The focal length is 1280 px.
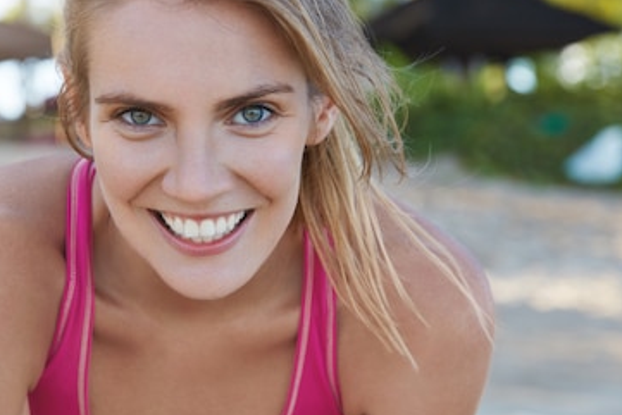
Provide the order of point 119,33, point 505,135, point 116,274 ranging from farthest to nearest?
1. point 505,135
2. point 116,274
3. point 119,33

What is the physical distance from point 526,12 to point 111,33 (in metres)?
14.2

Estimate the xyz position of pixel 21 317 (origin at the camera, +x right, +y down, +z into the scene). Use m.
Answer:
(-0.37, 0.14, 1.60)

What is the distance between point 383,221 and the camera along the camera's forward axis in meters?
1.80

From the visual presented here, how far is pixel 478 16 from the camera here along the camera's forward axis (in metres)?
14.9

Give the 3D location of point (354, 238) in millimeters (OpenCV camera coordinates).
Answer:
(57, 42, 1723)

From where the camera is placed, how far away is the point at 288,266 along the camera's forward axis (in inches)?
71.6

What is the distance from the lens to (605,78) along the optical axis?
49.6ft

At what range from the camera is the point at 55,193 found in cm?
174

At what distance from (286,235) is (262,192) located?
26cm

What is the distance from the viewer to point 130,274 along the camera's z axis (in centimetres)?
177

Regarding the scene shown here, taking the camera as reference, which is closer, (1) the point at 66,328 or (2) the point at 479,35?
(1) the point at 66,328

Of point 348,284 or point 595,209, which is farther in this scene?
point 595,209

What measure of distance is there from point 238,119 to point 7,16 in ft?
119

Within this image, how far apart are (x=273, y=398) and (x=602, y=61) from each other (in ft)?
50.3

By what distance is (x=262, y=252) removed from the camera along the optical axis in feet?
5.28

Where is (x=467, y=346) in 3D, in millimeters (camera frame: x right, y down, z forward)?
(211, 188, 1744)

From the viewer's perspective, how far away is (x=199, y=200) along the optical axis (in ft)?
4.96

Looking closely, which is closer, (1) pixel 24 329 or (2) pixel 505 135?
(1) pixel 24 329

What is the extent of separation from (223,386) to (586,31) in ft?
47.1

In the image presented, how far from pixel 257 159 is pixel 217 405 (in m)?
0.48

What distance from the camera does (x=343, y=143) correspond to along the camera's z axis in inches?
67.4

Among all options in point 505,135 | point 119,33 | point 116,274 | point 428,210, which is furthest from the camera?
point 505,135
